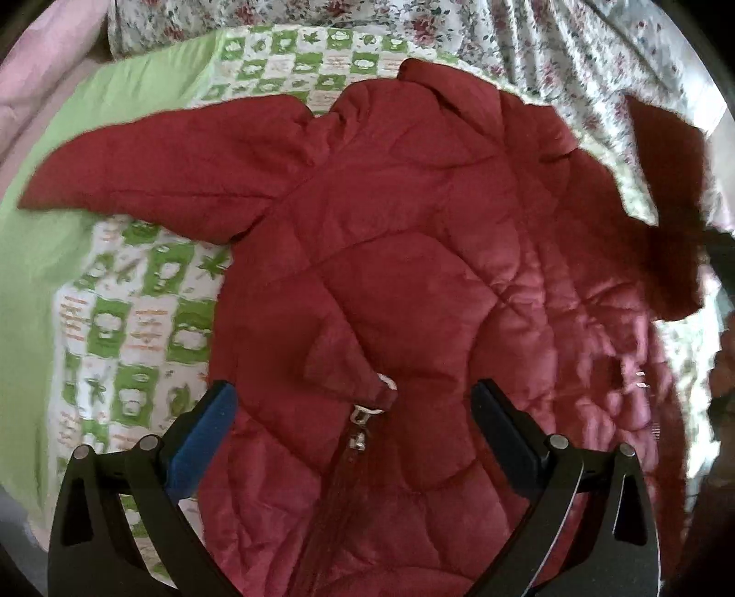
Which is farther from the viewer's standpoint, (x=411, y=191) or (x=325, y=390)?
(x=411, y=191)

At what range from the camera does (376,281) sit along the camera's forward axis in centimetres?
16.5

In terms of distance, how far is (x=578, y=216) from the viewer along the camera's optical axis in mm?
240

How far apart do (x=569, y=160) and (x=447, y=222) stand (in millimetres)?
254

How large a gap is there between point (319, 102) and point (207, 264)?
244 mm

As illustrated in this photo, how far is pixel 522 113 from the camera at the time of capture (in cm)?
25.0

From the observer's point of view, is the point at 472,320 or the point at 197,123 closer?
the point at 472,320

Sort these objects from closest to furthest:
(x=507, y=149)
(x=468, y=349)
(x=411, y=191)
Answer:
(x=468, y=349) → (x=411, y=191) → (x=507, y=149)

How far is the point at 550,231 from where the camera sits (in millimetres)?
227

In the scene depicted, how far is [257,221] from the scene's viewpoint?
176mm

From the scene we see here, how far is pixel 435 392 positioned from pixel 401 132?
193 millimetres

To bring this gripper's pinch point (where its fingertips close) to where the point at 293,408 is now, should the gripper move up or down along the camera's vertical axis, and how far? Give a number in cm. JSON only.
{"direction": "down", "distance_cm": 2.0}

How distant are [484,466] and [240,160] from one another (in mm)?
268

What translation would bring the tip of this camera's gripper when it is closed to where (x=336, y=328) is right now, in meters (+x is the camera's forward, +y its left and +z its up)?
(0.015, 0.009, 0.020)

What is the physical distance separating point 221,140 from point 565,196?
0.362m

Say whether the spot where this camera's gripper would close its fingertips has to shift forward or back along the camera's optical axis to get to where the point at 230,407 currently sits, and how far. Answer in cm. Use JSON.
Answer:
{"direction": "back", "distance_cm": 3.3}

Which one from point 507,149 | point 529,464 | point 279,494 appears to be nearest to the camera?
point 529,464

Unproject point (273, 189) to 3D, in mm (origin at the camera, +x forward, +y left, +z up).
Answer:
(175, 54, 74)

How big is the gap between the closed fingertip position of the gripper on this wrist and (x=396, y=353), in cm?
3.4

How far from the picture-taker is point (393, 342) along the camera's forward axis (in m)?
0.156

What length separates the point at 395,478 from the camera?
0.132m

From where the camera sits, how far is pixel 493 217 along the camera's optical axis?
204 millimetres

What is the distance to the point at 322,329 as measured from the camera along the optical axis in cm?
14.3

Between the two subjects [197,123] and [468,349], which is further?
[197,123]

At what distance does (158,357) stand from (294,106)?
0.754 ft

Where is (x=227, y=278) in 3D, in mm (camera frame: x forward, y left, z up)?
(172, 82, 14)

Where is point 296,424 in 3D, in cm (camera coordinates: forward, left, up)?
(13.2, 2.9, -6.3)
